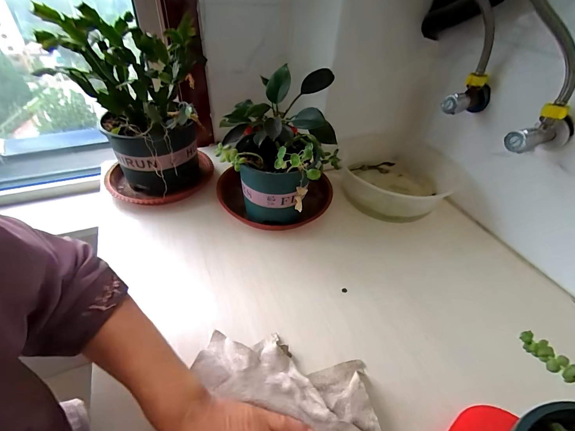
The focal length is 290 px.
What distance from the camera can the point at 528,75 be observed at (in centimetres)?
45.3

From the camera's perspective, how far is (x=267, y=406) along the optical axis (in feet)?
1.040

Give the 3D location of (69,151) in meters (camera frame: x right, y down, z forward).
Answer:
(-0.762, -0.224, 1.024)

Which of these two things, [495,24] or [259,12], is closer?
[495,24]

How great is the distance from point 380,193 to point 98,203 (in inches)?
30.58

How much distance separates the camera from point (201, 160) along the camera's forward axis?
672 mm

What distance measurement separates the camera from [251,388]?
1.083 feet

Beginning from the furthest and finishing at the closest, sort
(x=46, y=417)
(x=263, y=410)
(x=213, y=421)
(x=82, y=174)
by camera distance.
(x=82, y=174) → (x=263, y=410) → (x=213, y=421) → (x=46, y=417)

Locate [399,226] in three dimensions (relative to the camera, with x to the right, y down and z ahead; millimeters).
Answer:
(220, 22, 570)

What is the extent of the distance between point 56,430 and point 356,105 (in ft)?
2.040

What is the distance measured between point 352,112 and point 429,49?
17.7 cm

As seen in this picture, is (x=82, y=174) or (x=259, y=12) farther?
(x=82, y=174)

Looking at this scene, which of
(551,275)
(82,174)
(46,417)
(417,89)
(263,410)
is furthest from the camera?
(82,174)

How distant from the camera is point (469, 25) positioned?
0.482 metres

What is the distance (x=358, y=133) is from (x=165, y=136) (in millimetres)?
398

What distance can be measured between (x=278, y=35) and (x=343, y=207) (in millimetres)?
443

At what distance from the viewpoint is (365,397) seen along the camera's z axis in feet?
1.045

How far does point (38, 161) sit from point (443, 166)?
1.264 meters

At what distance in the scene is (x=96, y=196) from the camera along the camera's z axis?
2.731 feet

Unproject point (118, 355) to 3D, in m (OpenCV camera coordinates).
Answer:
(-0.161, 0.133, 0.278)

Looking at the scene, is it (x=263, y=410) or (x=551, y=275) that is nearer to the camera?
(x=263, y=410)

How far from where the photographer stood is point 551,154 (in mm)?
450

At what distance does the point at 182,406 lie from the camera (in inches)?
10.88
